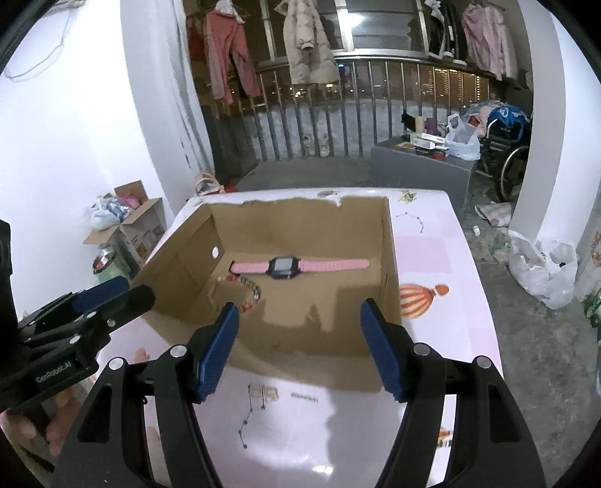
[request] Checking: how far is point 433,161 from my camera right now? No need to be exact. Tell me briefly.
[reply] Somewhere near 847 mm.
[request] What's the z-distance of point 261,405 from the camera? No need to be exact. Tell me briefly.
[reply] I'd estimate 207 mm.
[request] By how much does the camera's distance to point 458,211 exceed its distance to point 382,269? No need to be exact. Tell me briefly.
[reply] 586 mm, approximately.
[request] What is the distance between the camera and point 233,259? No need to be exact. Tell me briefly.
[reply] The camera is 403 mm from point 233,259.
